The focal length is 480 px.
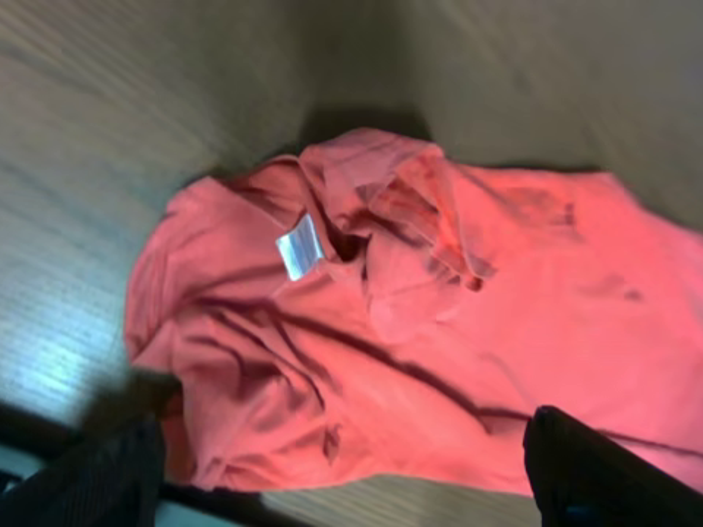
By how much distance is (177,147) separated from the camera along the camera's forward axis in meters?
0.306

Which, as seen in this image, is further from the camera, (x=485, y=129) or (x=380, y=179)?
(x=485, y=129)

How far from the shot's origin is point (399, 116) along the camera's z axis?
0.354m

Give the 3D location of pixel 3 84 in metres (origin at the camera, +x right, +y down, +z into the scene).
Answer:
(-0.203, -0.105, 0.273)

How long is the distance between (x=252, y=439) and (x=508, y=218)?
0.254m

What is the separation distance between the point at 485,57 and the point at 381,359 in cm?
24.9

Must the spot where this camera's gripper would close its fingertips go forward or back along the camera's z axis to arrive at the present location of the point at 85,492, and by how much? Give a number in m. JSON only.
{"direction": "back", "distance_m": 0.028}

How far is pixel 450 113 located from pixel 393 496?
0.998ft

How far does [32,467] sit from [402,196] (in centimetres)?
27.4

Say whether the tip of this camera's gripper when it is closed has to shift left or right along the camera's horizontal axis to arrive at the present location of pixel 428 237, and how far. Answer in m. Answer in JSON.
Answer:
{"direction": "right", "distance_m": 0.053}

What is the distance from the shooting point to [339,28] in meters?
0.335

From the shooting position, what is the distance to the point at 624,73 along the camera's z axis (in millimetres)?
421

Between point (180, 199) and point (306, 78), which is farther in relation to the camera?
point (306, 78)

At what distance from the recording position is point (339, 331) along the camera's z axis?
349mm

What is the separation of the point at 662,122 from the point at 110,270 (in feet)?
1.579

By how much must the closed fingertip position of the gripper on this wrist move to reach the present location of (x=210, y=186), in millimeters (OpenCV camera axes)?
(-86, -82, 199)

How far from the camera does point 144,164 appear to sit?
300 millimetres

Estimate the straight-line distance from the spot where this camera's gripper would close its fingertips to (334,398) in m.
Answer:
0.256

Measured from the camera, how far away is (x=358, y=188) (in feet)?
1.006

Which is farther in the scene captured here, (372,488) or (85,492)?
(372,488)

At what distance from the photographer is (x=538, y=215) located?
396 mm

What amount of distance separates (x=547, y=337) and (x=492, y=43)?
247mm

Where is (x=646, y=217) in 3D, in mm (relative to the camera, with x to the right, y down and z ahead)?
(270, -42, 435)

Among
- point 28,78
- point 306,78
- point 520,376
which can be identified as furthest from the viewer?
point 520,376

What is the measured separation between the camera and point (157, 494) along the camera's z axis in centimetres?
9.3

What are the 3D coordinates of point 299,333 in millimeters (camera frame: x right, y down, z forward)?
(-36, 48, 327)

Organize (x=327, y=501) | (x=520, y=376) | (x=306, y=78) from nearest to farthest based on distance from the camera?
(x=306, y=78) < (x=327, y=501) < (x=520, y=376)
